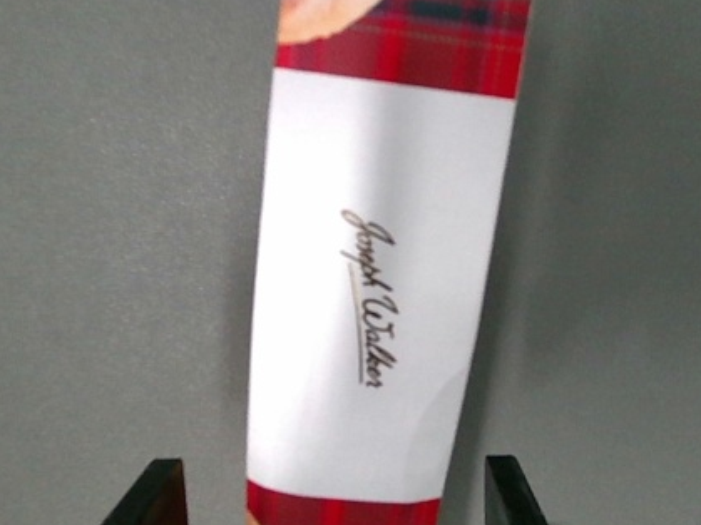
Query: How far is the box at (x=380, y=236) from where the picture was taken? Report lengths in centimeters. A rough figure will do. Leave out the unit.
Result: 12
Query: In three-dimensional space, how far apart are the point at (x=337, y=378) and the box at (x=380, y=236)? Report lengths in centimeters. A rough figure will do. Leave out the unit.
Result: 3
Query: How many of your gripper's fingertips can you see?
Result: Two fingertips are visible.
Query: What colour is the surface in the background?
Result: The background surface is grey.
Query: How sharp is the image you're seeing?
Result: Slightly soft and grainy, but readable.
